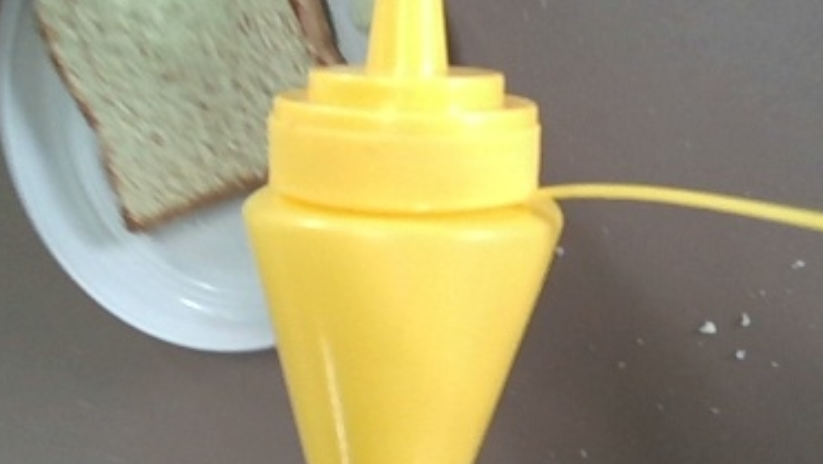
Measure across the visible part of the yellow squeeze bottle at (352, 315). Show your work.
True span ≈ 3.7 cm
Edge pixels: (264, 289), (510, 362)
Apparent span = √((510 - 264)² + (362 - 289)²) = 257 px
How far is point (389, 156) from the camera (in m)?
0.11
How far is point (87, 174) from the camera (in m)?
0.37
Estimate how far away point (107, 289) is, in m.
0.36
